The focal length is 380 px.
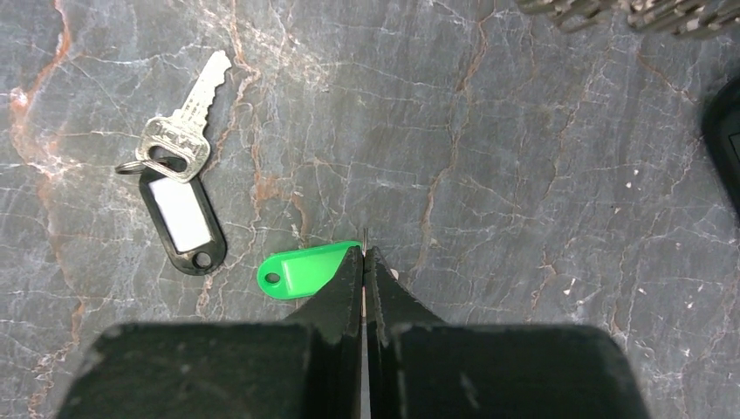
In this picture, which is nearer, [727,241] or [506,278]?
[506,278]

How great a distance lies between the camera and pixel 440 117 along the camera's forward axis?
16.4 centimetres

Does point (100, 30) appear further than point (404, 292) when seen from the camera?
Yes

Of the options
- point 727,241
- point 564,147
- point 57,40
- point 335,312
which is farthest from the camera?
point 727,241

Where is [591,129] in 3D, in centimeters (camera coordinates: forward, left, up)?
(17.7, -10.6, 3.8)

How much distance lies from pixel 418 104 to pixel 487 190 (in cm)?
5.0

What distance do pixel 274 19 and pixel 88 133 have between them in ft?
0.27

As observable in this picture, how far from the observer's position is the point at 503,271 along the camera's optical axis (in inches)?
6.99

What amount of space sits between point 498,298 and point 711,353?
0.13 m

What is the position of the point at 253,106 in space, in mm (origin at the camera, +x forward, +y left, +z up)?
(151, 46, 42)

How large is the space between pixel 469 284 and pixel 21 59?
19.8cm

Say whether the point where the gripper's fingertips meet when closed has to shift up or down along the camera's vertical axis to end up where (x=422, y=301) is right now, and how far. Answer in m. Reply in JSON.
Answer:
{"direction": "down", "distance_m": 0.025}

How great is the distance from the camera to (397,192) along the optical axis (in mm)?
165

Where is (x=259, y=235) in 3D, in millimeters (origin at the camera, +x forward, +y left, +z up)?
(156, 45, -10)

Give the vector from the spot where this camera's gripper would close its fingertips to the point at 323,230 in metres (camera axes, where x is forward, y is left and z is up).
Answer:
(0.011, 0.018, 0.009)

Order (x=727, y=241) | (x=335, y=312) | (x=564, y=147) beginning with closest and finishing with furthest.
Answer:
(x=335, y=312)
(x=564, y=147)
(x=727, y=241)

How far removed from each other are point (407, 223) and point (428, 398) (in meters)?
0.14

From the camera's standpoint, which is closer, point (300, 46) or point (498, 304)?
point (300, 46)

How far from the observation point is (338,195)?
160 millimetres

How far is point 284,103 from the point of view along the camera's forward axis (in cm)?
15.3

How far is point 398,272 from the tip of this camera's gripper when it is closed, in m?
0.03

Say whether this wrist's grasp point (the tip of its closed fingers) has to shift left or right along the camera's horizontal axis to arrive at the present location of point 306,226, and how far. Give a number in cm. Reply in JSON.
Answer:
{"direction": "left", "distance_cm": 2.4}

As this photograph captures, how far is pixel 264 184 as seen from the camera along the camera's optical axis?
0.15m

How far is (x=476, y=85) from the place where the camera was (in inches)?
6.51

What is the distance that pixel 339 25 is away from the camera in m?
0.15

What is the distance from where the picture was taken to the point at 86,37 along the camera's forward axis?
13.8cm
